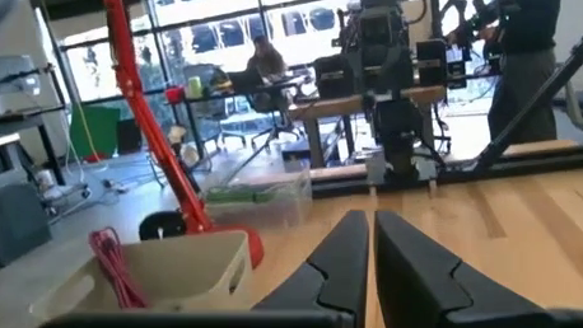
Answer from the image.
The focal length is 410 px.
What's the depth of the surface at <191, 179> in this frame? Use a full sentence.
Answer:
The camera depth at the surface at <191, 179> is 0.63 meters.
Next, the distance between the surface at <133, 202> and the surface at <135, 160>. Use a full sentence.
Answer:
The real-world distance between the surface at <133, 202> and the surface at <135, 160> is approximately 1.30 meters.
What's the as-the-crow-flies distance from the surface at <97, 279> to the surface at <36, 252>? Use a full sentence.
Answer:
A straight line from the surface at <97, 279> to the surface at <36, 252> would be 3.21 meters long.
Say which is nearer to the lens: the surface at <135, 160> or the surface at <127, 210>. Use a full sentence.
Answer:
Comparing the surface at <135, 160> with the surface at <127, 210>, the nearer to the camera is the surface at <127, 210>.
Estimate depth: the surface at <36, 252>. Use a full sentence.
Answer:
Relative to the camera, the surface at <36, 252> sits at a depth of 3.23 meters.
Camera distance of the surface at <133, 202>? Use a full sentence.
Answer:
The depth of the surface at <133, 202> is 3.92 meters.
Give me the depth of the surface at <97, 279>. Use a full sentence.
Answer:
Relative to the camera, the surface at <97, 279> sits at a depth of 0.51 meters.
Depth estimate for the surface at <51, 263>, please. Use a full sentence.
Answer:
The surface at <51, 263> sits 2.95 meters from the camera.
